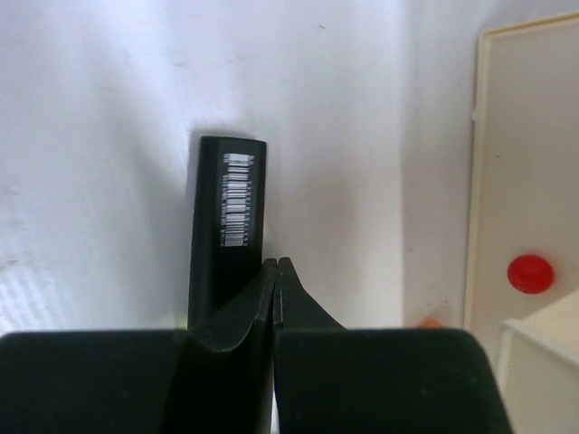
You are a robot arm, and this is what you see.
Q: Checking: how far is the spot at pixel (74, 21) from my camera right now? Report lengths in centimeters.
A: 10.0
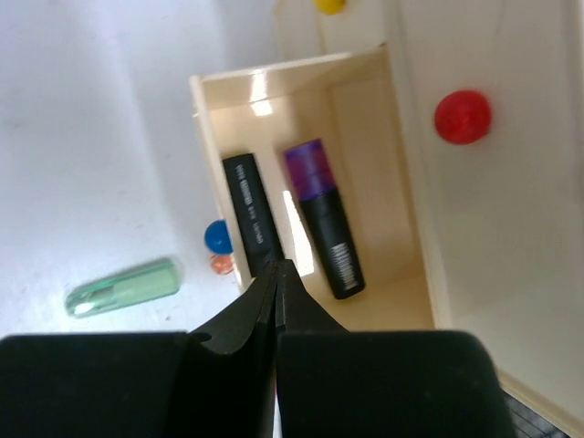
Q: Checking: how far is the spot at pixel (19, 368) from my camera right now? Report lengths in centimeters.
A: 3.2
